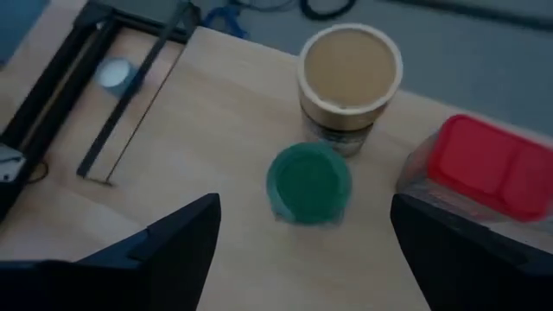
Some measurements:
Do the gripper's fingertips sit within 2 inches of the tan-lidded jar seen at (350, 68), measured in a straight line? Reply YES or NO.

NO

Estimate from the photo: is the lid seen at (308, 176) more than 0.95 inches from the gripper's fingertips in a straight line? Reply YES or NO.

YES

